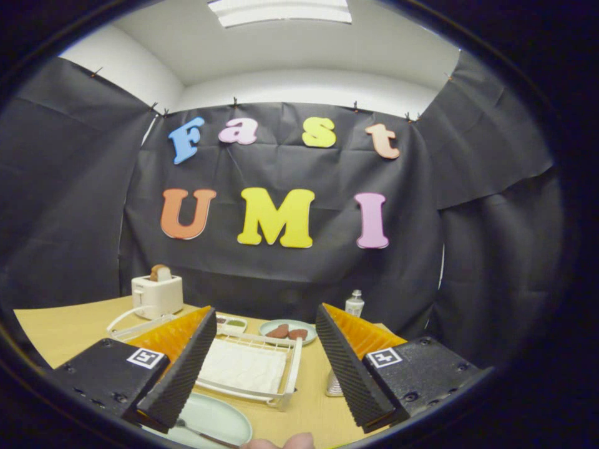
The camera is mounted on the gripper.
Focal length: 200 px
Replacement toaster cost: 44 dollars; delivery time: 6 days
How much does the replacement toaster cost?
The replacement toaster costs 44 dollars.

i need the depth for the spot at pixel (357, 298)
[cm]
60.3 cm

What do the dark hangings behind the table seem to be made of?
They seem to be made of fabric.

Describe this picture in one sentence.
A fisheye view shows two gripper jaws over a wooden-looking table with a toaster, plates and a white rack, in front of black drapes with colourful letters on them.

